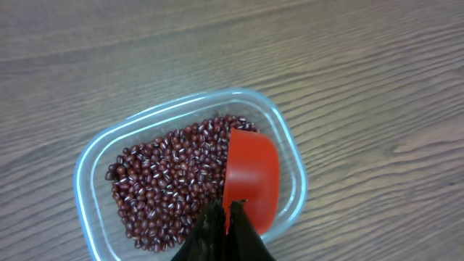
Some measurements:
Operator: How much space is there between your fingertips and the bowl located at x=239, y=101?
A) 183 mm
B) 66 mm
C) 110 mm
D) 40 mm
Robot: C) 110 mm
